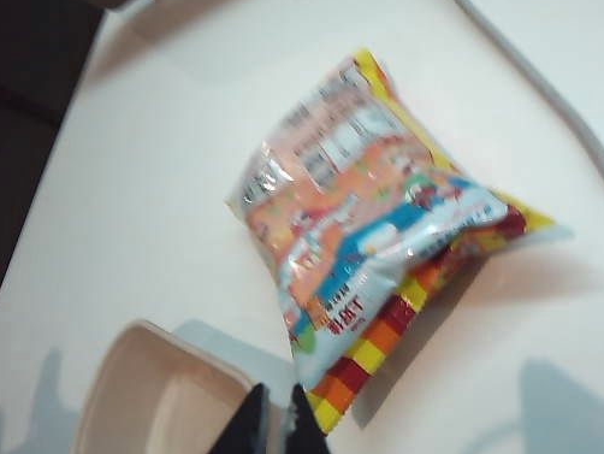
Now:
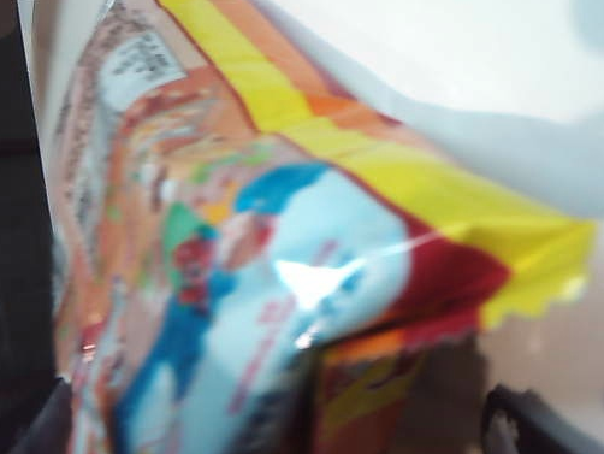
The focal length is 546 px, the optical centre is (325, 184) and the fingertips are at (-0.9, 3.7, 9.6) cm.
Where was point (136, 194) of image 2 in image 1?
[388, 166]
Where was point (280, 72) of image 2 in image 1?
[439, 153]
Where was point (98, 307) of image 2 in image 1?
[327, 203]
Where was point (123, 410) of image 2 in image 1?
[352, 236]
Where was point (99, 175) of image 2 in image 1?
[344, 153]
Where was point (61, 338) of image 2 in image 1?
[269, 214]
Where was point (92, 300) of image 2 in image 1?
[320, 200]
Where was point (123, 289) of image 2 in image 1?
[355, 198]
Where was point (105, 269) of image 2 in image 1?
[337, 189]
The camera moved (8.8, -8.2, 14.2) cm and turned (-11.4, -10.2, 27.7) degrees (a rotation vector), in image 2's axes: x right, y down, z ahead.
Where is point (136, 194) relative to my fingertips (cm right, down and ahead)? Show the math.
Same point in image 1: (388, 166)
Lens distortion: small
Without the rotation = (388, 166) rotated by (11.4, 10.2, -27.7) degrees = (446, 3)
Parallax in x = 446 - 136 = 310 px
Pixels from centre = 446 - 325 = 121 px
Depth = (focal length * move right - pixels from centre * move ahead) / parallax = (546 * 8.8 - 121 * 14.2) / 310 = (4804.8 - 1718.2) / 310 = 3086.6 / 310 = 10.0 cm
Right of the camera = (x - centre x) * depth / focal length = (136 - 325) * 10.0 / 546 = -3.5 cm
Down from the camera = (y - centre y) * depth / focal length = (194 - 184) * 10.0 / 546 = 0.2 cm
From the fingertips = (right, down, depth) - fingertips = (-3.5, 0.2, 10.0) - (-0.9, 3.7, 9.6) = (-2.6, -3.5, 0.4) cm
Between the fingers? no
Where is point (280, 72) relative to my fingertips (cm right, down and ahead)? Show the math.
Same point in image 1: (439, 153)
Lens distortion: small
Without the rotation = (439, 153) rotated by (11.4, 10.2, -27.7) degrees = (491, -39)
Parallax in x = 491 - 280 = 211 px
Pixels from centre = 491 - 325 = 166 px
Depth = (focal length * move right - pixels from centre * move ahead) / parallax = (546 * 8.8 - 166 * 14.2) / 211 = (4804.8 - 2357.2) / 211 = 2447.6 / 211 = 11.6 cm
Right of the camera = (x - centre x) * depth / focal length = (280 - 325) * 11.6 / 546 = -1.0 cm
Down from the camera = (y - centre y) * depth / focal length = (72 - 184) * 11.6 / 546 = -2.4 cm
From the fingertips = (right, down, depth) - fingertips = (-1.0, -2.4, 11.6) - (-0.9, 3.7, 9.6) = (-0.1, -6.1, 2.0) cm
Between the fingers? no
